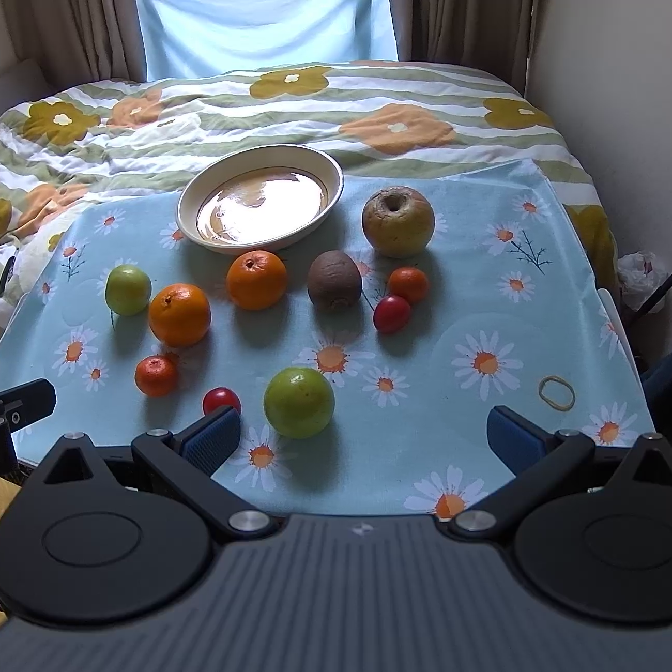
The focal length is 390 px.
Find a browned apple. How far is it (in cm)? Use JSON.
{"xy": [398, 222], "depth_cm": 34.9}
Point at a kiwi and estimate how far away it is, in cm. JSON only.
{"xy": [334, 279], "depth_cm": 33.6}
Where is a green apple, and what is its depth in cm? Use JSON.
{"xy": [298, 402], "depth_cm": 26.1}
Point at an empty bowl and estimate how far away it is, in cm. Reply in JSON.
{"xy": [186, 207], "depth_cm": 41.7}
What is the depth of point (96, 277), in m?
0.394
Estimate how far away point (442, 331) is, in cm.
34.4
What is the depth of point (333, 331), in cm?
34.6
